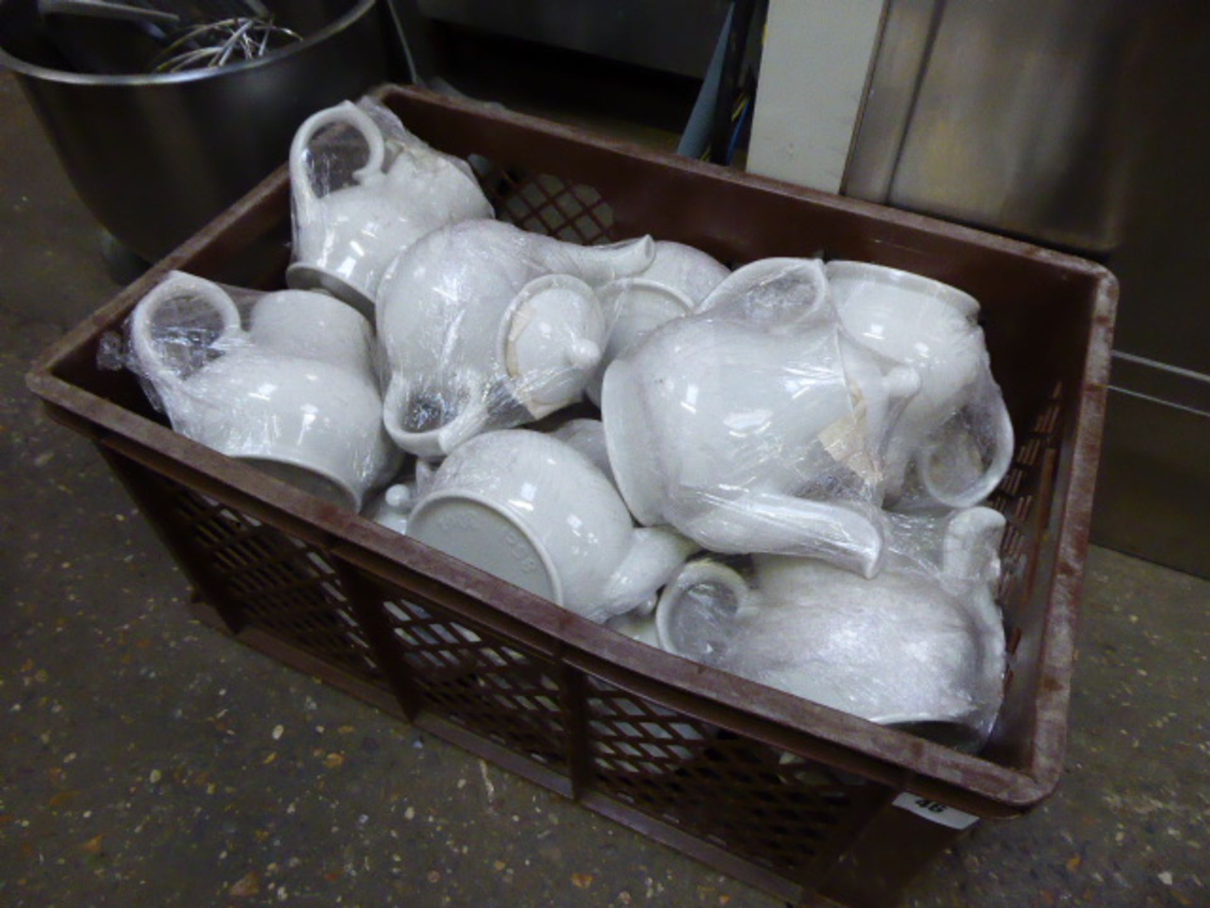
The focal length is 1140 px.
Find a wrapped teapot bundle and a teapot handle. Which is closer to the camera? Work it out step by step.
Wrapped teapot bundle: at (862, 627), depth ≈ 64.3 cm
Teapot handle: at (773, 292), depth ≈ 73.3 cm
Depths: 64.3 < 73.3
Answer: wrapped teapot bundle
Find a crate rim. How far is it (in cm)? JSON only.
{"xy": [611, 646], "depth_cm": 59.2}
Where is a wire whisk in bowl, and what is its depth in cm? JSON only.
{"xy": [224, 44], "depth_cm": 97.7}
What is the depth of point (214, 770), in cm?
85.1
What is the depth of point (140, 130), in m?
0.889
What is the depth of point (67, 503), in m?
1.011
